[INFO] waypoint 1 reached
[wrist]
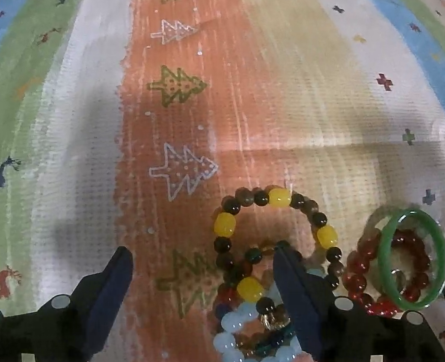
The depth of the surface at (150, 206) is 15.0cm.
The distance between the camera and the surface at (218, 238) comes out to 14.6cm.
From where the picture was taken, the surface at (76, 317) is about 6.3cm away.
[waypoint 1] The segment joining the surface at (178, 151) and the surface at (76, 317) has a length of 11.9cm.
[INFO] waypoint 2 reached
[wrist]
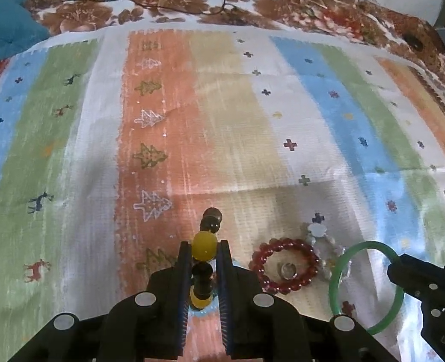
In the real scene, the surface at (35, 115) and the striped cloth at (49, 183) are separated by 14.6cm, point to point.
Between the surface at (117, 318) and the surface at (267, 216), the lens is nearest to the surface at (117, 318).
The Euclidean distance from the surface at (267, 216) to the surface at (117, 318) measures 24.6cm.
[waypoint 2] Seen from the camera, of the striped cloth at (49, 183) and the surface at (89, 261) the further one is the striped cloth at (49, 183).
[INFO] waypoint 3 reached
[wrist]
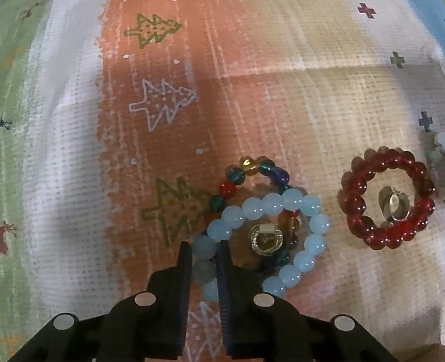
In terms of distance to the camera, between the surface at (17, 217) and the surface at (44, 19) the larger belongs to the surface at (44, 19).
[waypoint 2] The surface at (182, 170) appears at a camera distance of 31.3cm.
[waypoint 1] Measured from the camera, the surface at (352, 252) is 15.1cm away.
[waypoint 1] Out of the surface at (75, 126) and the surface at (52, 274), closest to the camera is the surface at (52, 274).
